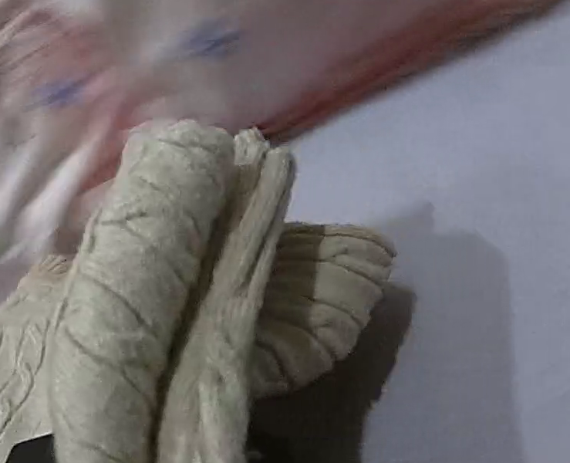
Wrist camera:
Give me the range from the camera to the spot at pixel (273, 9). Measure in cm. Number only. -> 18.1
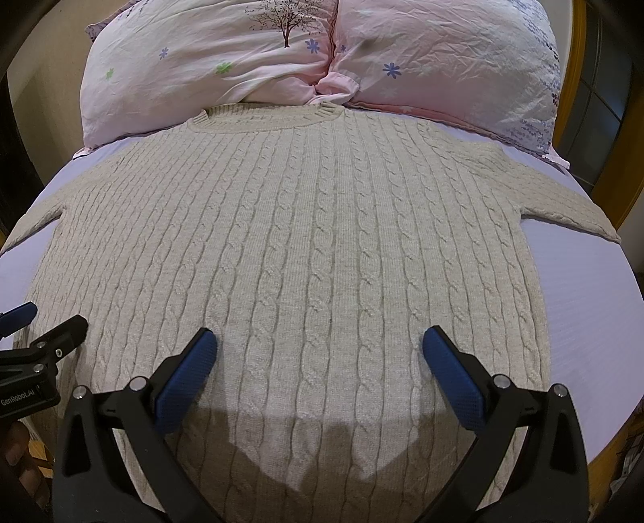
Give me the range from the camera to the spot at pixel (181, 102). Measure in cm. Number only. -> 27.2
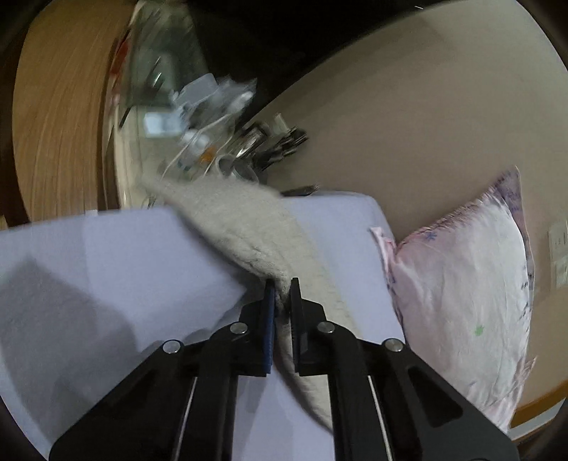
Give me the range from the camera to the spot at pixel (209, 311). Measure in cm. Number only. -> 10.3
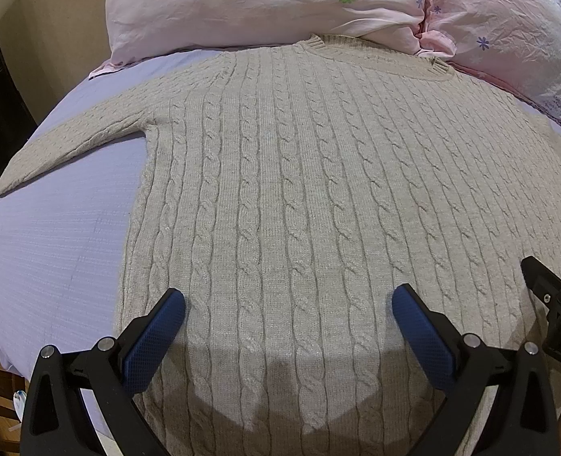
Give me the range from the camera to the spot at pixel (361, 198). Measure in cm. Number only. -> 14.4
